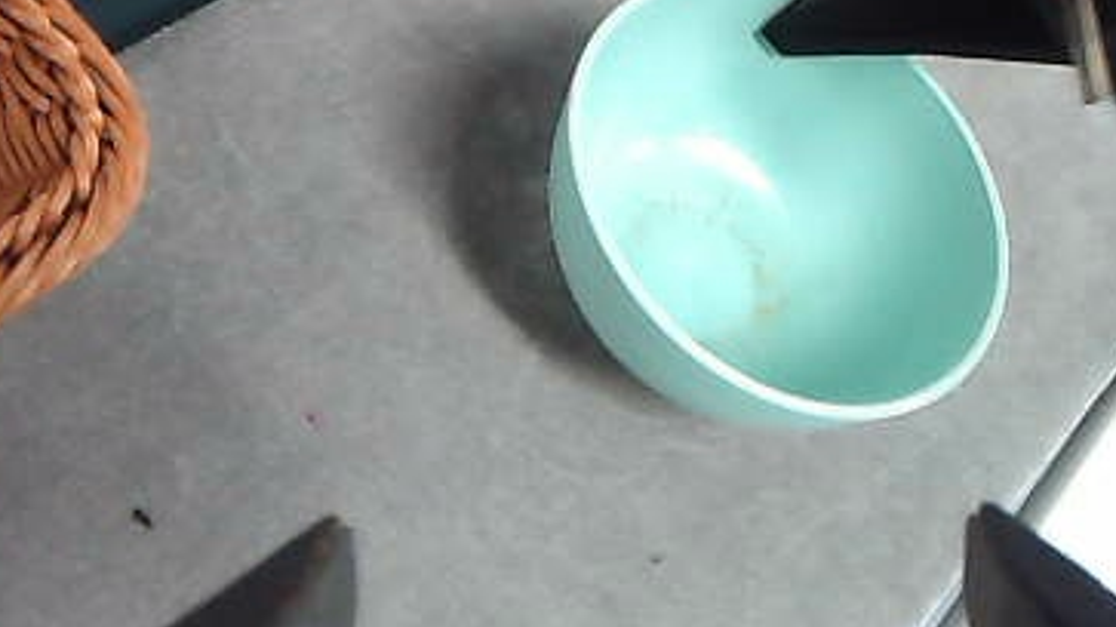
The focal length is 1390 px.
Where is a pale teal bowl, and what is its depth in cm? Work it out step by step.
Pixel: (776, 222)
Edges: (551, 199), (997, 199)
Size in the image = 997 - 551 = 446 px
Real size ~ 11.8 cm
Distance = focal length * real size / size in the image = 1390 * 11.8 / 446 = 36.8 cm
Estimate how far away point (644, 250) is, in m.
0.38
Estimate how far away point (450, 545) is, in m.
0.33
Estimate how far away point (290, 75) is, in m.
0.37
